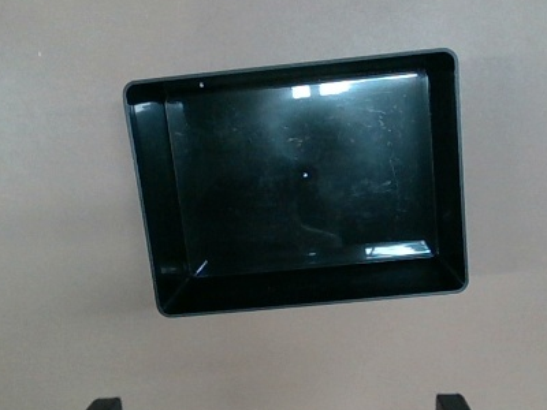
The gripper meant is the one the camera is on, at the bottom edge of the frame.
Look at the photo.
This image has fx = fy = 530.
**Question:** What's the distance between the gripper's fingertips and the glossy black box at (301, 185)? Roughly is fine.
**Answer:** 44 cm.

